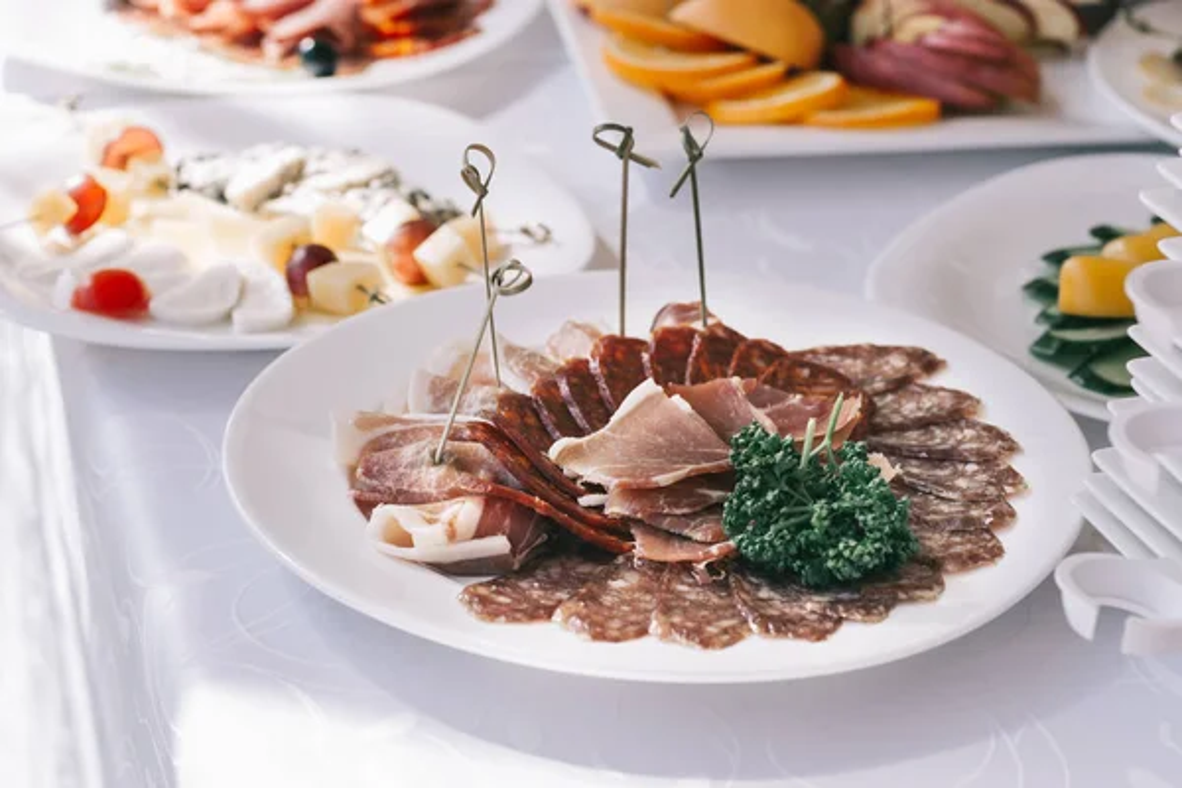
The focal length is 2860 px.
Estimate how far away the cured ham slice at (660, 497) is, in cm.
93.7
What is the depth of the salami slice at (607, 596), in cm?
90.7
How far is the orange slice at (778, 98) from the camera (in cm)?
130.2
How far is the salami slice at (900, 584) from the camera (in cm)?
91.2
